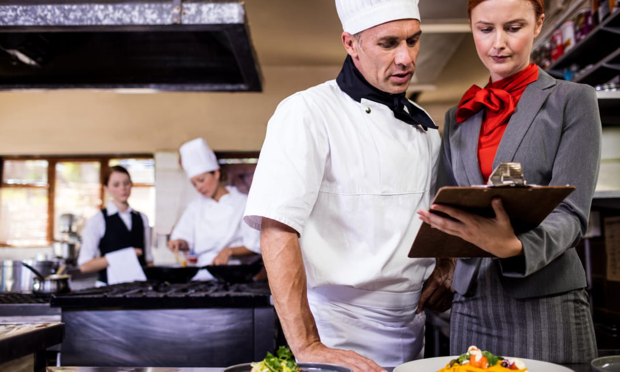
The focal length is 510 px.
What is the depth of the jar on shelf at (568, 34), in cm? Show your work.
Edges: (566, 21), (569, 49)
Real size ≈ 14.5 cm
Size in pixels = √((569 - 566)² + (49 - 21)²) = 28 px
Distance from the camera = focal length · real size / size in pixels = 510 · 14.5 / 28 = 264.1 cm
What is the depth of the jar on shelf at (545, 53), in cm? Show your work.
Edges: (547, 40), (544, 69)
Real size ≈ 16.8 cm
Size in pixels = √((547 - 544)² + (69 - 40)²) = 29 px
Distance from the camera = focal length · real size / size in pixels = 510 · 16.8 / 29 = 295.4 cm
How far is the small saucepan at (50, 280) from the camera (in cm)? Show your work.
Edges: (22, 264), (70, 277)
Real size ≈ 24.7 cm
Size in pixels = √((70 - 22)² + (277 - 264)²) = 50 px
Distance from the camera = focal length · real size / size in pixels = 510 · 24.7 / 50 = 251.9 cm
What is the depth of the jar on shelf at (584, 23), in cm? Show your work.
Edges: (581, 9), (584, 37)
Real size ≈ 13.5 cm
Size in pixels = √((584 - 581)² + (37 - 9)²) = 28 px
Distance from the camera = focal length · real size / size in pixels = 510 · 13.5 / 28 = 245.9 cm
